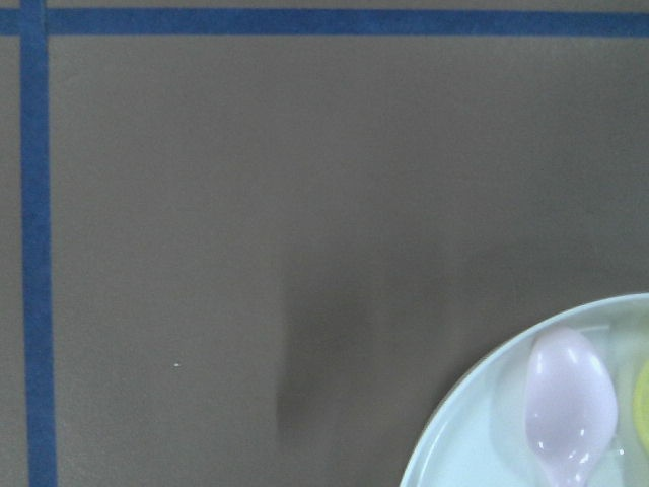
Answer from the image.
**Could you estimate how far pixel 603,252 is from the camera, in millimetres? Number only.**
181

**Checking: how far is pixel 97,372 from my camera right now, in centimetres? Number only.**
17.0

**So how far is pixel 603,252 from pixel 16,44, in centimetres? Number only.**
22.9

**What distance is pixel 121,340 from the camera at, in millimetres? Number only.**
170

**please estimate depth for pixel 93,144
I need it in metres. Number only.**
0.166

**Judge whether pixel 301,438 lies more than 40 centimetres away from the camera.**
No.

